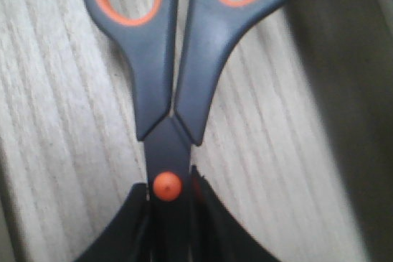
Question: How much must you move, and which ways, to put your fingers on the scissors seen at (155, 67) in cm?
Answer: Go 0.6 cm to the left, 4.8 cm up and 0.0 cm forward.

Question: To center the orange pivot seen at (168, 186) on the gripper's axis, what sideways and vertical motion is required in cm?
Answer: Shift 0.2 cm to the left and 1.6 cm up.

